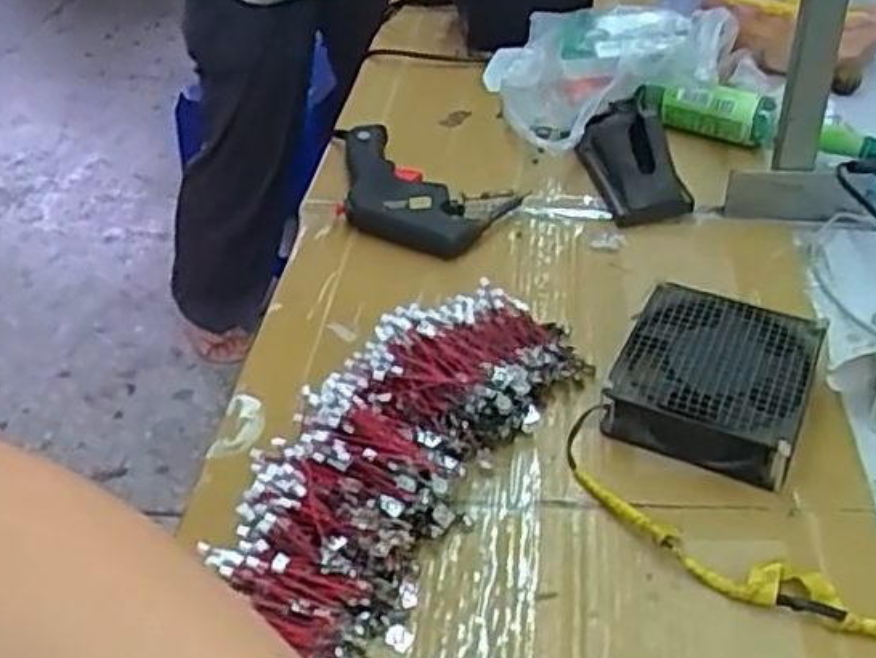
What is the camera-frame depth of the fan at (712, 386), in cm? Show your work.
Edge pixels: (617, 356), (805, 410)
Actual size across the view ≈ 12.8 cm
Apparent size = √((805 - 617)² + (410 - 356)²) = 196 px
Focal length ≈ 910 px
Depth = focal length × actual size / apparent size = 910 × 12.8 / 196 = 59.4 cm
